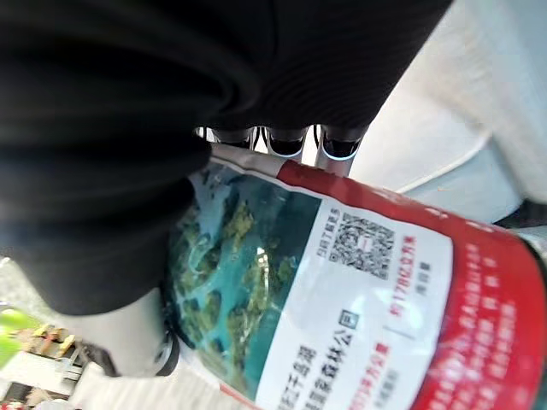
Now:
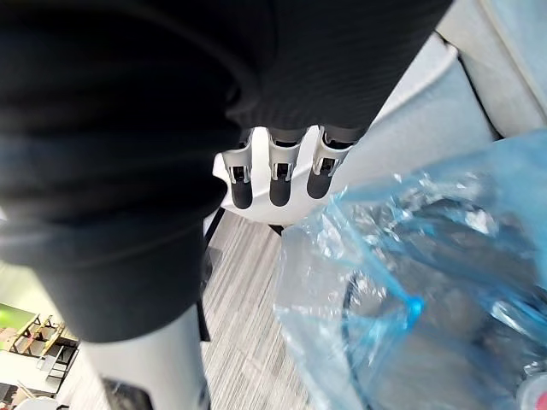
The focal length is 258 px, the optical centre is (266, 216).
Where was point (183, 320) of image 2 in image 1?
on the gripper
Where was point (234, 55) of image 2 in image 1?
on the gripper
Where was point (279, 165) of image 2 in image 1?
moved
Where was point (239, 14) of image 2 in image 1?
on the gripper
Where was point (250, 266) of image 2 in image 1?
hidden
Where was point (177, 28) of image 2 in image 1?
on the gripper
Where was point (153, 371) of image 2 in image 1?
on the gripper
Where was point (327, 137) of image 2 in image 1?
on the gripper
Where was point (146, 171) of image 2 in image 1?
on the gripper
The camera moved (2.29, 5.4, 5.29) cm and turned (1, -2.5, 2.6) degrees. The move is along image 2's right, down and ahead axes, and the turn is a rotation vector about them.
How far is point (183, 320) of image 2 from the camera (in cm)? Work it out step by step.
Match in image 1: it moves with the camera, so can't triangulate
Depth ≈ 6.6 cm
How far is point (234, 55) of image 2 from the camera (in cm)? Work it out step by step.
Match in image 1: it moves with the camera, so can't triangulate
Depth ≈ 4.6 cm
